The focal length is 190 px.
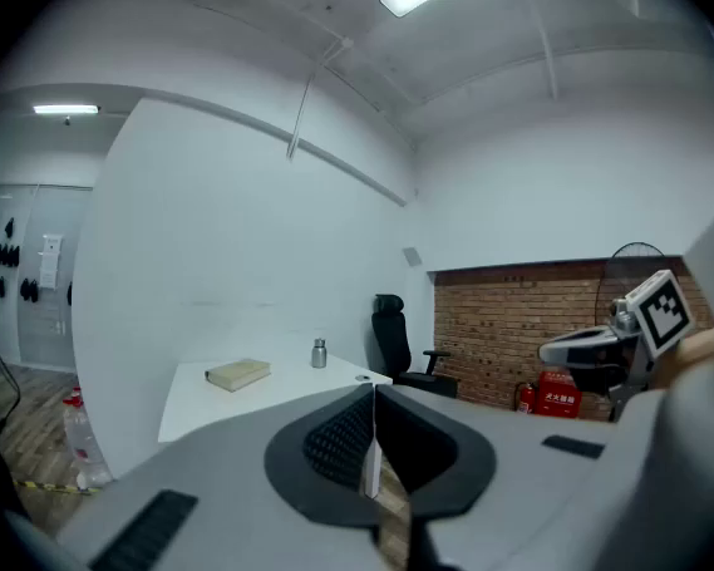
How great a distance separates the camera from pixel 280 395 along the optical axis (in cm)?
59.2

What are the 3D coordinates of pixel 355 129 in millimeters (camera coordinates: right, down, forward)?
(-35, -1419, 1459)

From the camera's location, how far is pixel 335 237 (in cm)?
137.1

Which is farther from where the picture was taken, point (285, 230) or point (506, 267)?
point (506, 267)

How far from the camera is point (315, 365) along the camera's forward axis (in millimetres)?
905

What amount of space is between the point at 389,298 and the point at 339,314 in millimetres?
458

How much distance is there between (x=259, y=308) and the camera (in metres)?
0.997

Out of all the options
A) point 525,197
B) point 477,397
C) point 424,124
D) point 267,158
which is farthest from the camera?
point 424,124

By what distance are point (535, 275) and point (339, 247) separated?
170.9 centimetres

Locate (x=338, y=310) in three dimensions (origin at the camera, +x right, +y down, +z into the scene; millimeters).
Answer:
(-137, 180, 1355)

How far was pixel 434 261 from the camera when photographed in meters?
1.849

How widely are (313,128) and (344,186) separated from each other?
0.508m

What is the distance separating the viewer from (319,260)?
1276mm

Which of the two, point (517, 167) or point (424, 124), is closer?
point (517, 167)

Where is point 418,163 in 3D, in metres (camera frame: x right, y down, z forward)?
(0.736, -1.521, 2.052)

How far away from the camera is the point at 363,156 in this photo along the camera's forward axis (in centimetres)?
150.7

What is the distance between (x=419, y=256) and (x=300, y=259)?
125.6cm

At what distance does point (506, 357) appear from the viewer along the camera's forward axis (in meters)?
1.390

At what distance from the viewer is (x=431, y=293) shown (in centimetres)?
198.9

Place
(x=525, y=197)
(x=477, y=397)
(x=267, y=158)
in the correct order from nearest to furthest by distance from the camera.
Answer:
1. (x=267, y=158)
2. (x=525, y=197)
3. (x=477, y=397)

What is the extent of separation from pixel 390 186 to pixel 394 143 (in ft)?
2.129

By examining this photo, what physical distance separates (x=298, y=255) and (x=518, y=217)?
1.806 metres

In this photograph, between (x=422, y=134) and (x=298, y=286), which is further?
(x=422, y=134)
